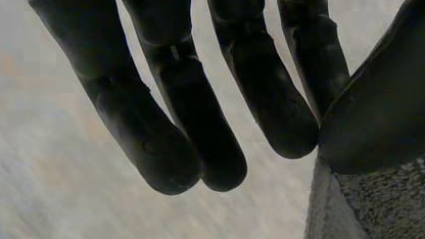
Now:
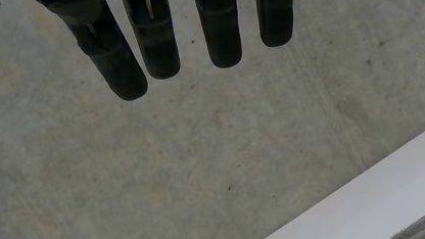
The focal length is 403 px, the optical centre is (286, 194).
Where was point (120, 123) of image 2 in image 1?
[165, 210]
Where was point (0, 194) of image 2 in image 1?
out of view
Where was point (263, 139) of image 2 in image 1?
[293, 211]
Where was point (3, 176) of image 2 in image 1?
out of view
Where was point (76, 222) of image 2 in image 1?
out of view
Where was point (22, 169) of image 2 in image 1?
out of view
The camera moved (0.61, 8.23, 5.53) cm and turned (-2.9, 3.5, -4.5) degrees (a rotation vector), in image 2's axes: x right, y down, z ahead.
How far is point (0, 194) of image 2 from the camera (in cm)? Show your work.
Same point in image 1: out of view, so can't triangulate
Estimated depth ≈ 56.2 cm
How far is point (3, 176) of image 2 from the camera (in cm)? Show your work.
Same point in image 1: out of view, so can't triangulate
Estimated depth ≈ 56.0 cm
